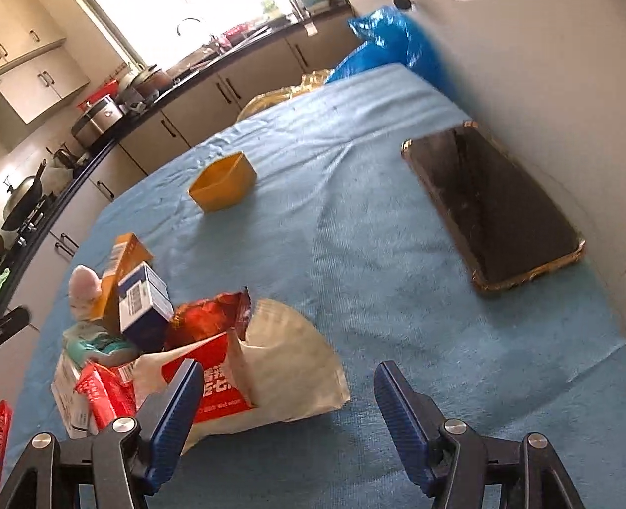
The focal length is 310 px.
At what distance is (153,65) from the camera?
1.450 metres

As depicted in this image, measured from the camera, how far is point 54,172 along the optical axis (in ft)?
4.232

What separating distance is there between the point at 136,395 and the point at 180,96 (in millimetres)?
1579

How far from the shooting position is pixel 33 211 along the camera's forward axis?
1019mm

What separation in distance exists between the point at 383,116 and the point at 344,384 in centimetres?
29.6

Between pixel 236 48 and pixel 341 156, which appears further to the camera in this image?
pixel 236 48

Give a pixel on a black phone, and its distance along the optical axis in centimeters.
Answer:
(493, 204), 17.7 centimeters

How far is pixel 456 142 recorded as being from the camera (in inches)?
9.01

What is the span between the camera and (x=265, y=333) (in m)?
0.147

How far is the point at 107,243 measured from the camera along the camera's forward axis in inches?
17.29

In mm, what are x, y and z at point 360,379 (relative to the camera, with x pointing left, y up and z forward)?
(-26, -65, 150)

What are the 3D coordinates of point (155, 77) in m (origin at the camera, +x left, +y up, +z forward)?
(0.949, 1.144, 1.494)

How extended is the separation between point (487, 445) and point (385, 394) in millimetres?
42

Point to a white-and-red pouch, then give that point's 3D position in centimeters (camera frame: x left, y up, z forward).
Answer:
(274, 363), at (1.8, -5.2, 13.9)

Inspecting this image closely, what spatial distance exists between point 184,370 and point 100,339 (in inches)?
6.85

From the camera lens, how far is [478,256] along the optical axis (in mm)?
161

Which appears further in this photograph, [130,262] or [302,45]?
[302,45]

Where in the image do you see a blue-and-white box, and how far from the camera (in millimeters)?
(145, 301), 207 millimeters

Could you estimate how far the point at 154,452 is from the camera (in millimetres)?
59

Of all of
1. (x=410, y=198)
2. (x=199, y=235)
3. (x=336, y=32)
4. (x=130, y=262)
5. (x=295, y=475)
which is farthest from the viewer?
(x=336, y=32)
